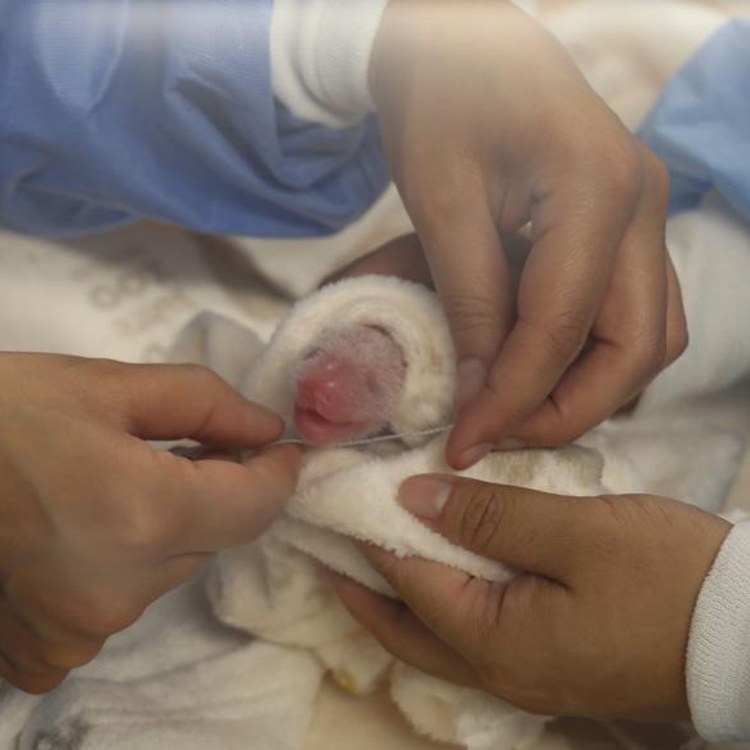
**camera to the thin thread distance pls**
47.1 cm

